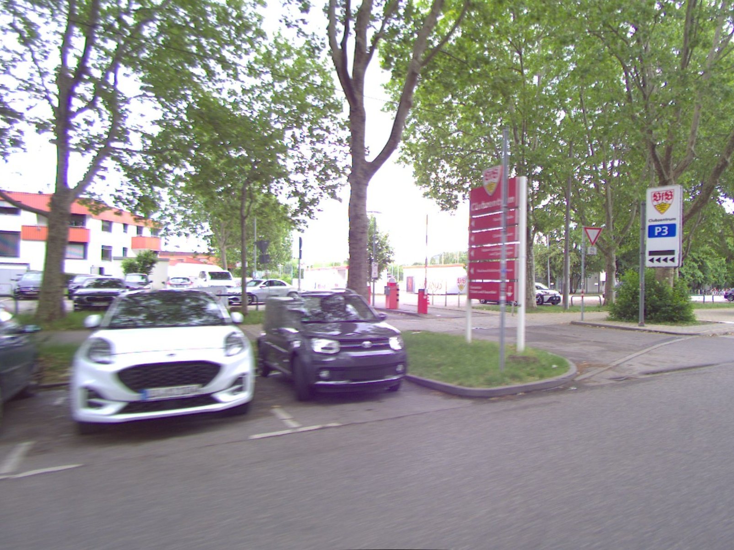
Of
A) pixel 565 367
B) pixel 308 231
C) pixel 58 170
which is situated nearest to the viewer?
pixel 565 367

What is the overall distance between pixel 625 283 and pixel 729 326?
12.6ft

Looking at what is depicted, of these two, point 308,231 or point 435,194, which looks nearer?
point 435,194

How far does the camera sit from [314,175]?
67.7 feet

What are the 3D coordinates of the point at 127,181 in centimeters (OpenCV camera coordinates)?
(-1077, -408, 2132)

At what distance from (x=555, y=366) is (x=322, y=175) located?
13.7 metres

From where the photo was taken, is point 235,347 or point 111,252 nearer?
point 235,347

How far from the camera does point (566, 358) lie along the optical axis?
28.1 feet

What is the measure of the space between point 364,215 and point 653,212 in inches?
432

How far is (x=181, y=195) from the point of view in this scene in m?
35.5

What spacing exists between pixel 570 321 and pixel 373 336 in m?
12.8

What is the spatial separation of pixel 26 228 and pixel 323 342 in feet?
147

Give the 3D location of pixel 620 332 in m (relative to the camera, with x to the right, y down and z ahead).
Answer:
(7.85, 1.69, 13.42)

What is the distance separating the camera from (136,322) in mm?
5387

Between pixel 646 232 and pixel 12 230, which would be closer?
pixel 646 232

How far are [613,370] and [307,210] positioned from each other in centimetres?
1496

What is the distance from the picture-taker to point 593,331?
1361cm

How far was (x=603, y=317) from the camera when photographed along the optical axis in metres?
17.0

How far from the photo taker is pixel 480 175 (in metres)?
10.5

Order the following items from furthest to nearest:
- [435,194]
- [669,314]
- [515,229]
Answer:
1. [435,194]
2. [669,314]
3. [515,229]

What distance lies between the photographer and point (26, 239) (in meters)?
40.7

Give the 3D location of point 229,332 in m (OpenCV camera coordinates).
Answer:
(-1.58, 0.63, 5.35)

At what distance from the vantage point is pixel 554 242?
174 feet
